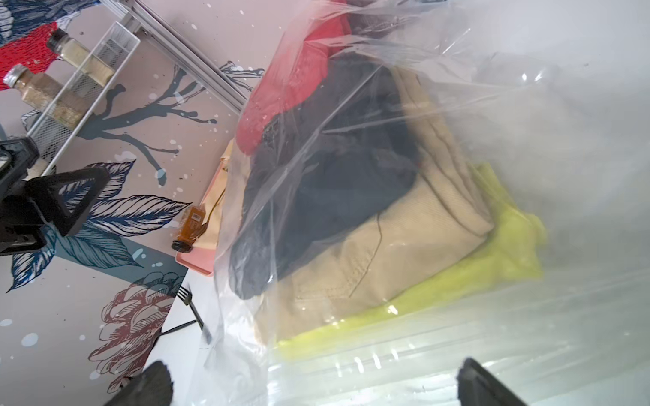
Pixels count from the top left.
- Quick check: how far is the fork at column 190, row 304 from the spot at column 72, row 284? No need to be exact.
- That's roughly 26 cm.
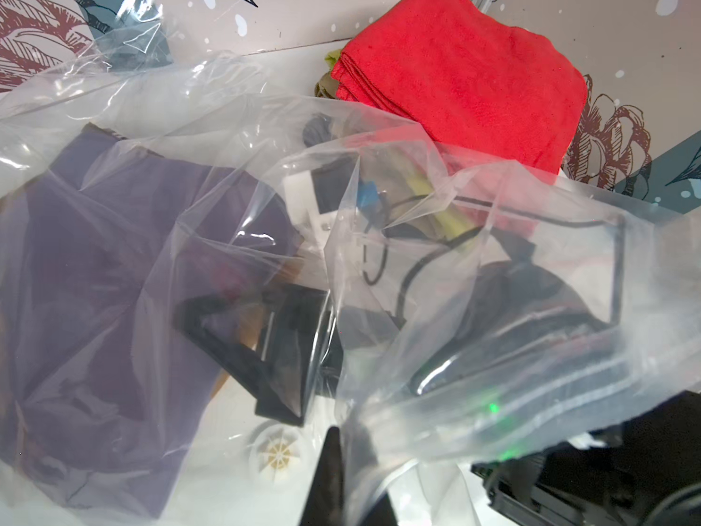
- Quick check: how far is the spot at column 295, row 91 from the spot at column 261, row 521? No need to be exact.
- That's roughly 51 cm.
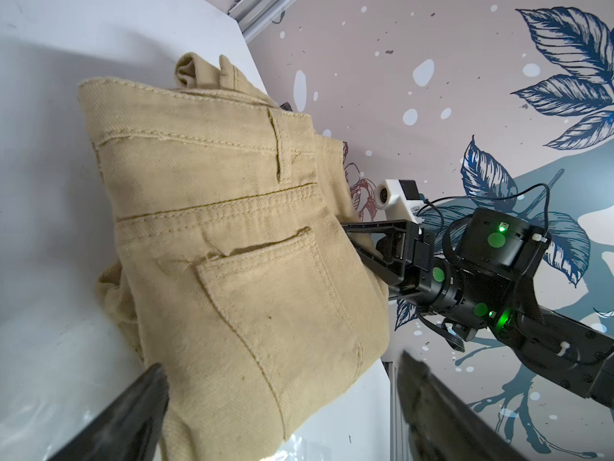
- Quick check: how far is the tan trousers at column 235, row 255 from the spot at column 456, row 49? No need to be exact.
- That's roughly 45 cm.
